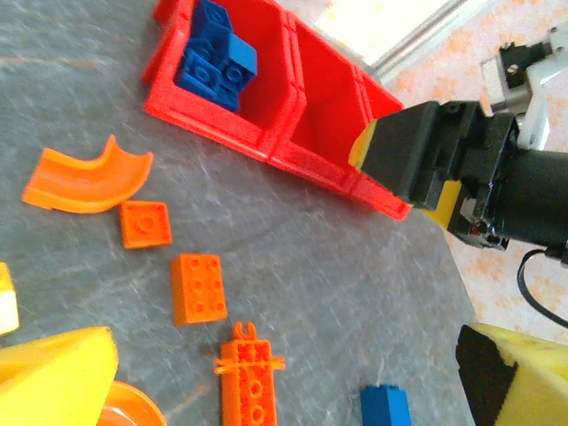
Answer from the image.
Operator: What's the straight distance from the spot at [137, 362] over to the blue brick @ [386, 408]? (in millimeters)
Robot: About 223 millimeters apart.
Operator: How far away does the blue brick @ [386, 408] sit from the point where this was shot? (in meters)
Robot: Roughly 0.311 meters from the viewpoint.
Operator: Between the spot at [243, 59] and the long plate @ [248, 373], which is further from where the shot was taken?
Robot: Probably the spot at [243, 59].
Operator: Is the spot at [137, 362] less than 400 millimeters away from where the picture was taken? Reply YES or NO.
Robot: YES
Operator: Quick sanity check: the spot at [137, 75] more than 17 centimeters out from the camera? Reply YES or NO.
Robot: YES
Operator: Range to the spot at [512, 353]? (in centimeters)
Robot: It's about 7.0 centimeters away.
